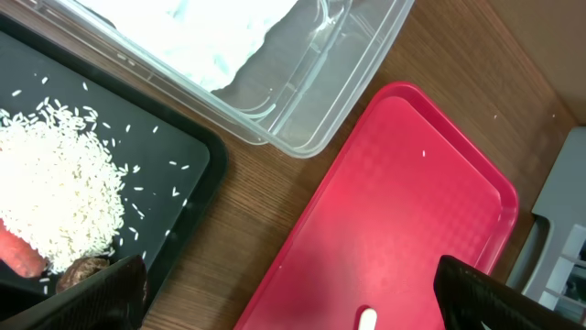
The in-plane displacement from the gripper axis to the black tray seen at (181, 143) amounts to 97mm to the left and 24mm down.
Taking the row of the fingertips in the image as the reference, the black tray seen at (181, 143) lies above it.
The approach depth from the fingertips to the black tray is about 170mm.
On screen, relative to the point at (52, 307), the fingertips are higher.
